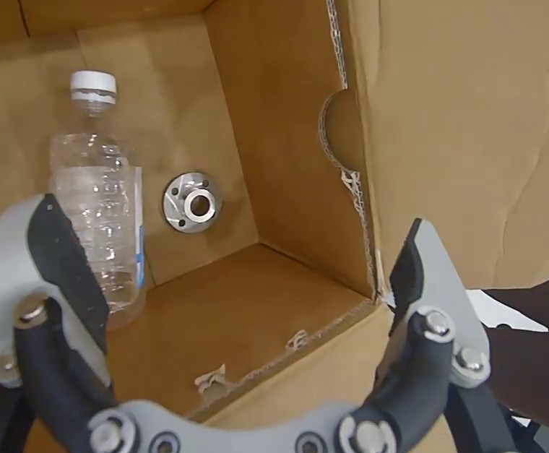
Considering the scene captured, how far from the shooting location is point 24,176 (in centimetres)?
23.9

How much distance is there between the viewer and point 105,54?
0.825 feet

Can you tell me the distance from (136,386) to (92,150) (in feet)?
0.525

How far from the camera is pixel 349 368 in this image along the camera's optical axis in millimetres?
220

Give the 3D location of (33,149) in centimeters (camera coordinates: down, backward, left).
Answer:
(-5.7, -23.9, 18.2)

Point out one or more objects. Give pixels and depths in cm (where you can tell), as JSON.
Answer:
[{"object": "small metal flange", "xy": [191, 203], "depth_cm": 31.2}, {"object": "clear water bottle", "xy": [99, 182]}]

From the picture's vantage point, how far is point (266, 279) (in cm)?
29.5

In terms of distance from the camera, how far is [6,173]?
232mm

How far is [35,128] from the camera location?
0.779ft

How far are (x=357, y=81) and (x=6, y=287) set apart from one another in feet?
0.614

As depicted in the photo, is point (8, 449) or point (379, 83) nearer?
point (8, 449)

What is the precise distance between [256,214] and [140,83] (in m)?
0.161

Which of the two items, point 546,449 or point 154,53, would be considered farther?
point 546,449

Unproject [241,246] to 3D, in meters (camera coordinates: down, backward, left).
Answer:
(0.020, -0.355, 0.034)

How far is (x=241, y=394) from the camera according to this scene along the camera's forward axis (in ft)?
0.641

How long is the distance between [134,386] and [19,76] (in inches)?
9.12

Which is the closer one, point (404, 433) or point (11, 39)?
point (404, 433)

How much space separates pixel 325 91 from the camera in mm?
211
